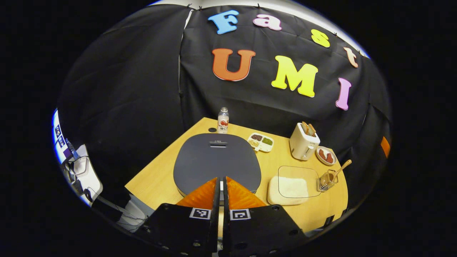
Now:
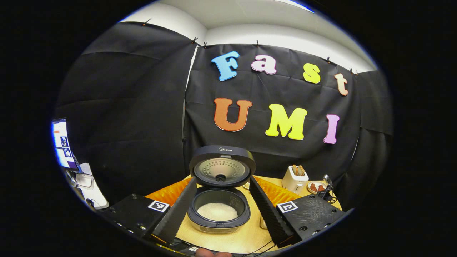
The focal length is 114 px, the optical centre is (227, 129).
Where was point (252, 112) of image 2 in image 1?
[256, 62]
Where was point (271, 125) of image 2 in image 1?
[278, 76]
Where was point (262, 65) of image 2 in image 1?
[266, 22]
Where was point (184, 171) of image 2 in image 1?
[183, 128]
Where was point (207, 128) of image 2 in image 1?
[205, 80]
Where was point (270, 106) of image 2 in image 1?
[277, 57]
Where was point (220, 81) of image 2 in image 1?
[218, 34]
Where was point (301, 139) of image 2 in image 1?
[311, 97]
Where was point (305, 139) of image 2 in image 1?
[316, 97]
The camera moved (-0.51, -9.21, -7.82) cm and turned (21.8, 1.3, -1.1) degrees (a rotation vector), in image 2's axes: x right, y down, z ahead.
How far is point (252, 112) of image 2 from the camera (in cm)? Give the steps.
Match in image 1: (256, 62)
Lens distortion: too large to triangulate
Depth by eye ≈ 87.9 cm
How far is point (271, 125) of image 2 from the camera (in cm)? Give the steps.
Match in image 1: (278, 76)
Lens distortion: too large to triangulate
Depth by eye ≈ 84.3 cm
